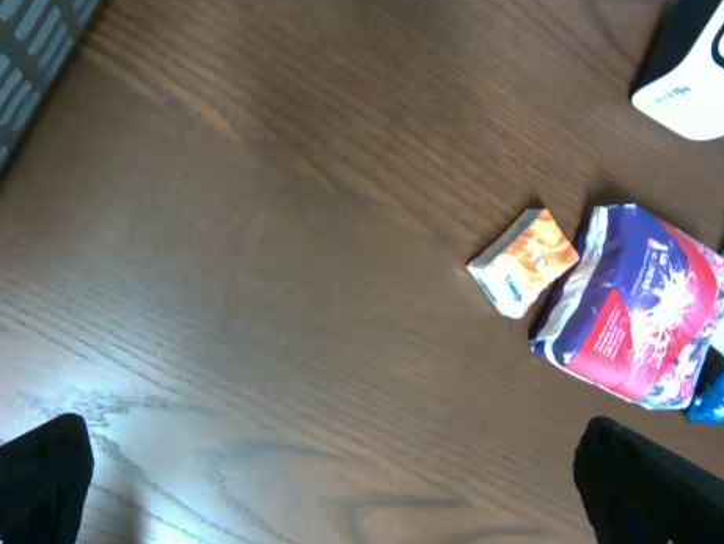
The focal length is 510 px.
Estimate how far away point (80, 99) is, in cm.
34.0
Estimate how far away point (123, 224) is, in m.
0.349
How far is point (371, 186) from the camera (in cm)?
38.9
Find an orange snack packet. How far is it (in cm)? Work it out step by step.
Location: (531, 255)
Edge pixels: (489, 295), (560, 229)
Span in pixels = sqrt((560 - 489)**2 + (295 - 229)**2) = 97 px
Actual span ~ 7.4 cm
Distance from the camera = focal length * actual span / span in pixels = 510 * 7.4 / 97 = 38.9 cm
